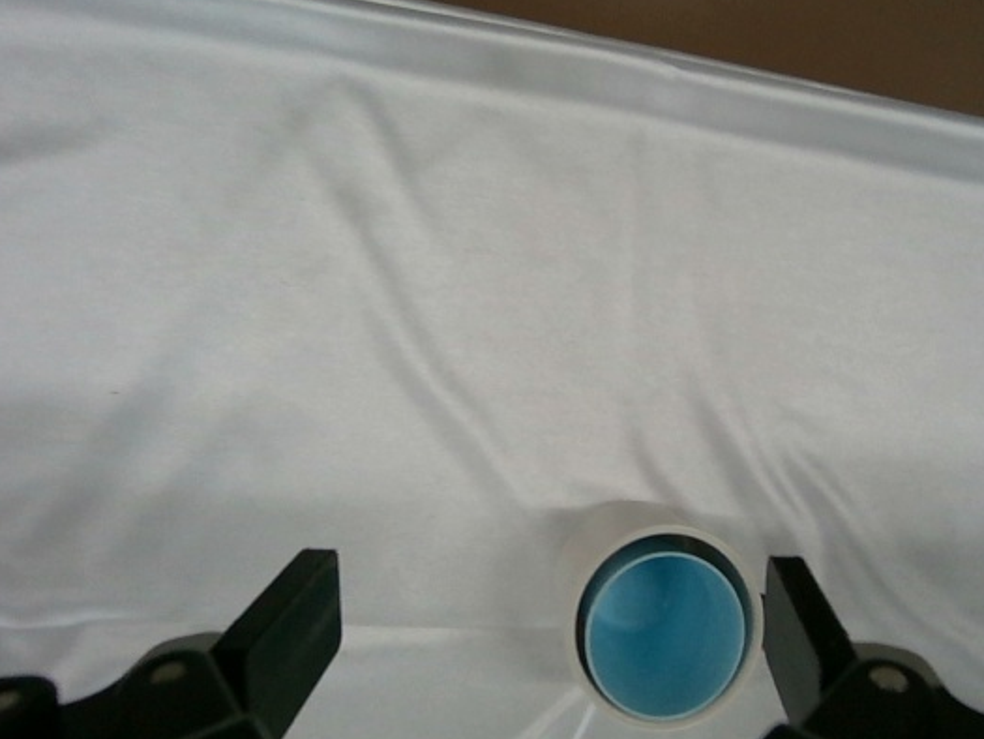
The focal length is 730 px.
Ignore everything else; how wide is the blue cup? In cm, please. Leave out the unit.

8.2

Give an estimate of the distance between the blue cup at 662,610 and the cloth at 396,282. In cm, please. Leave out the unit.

23.9

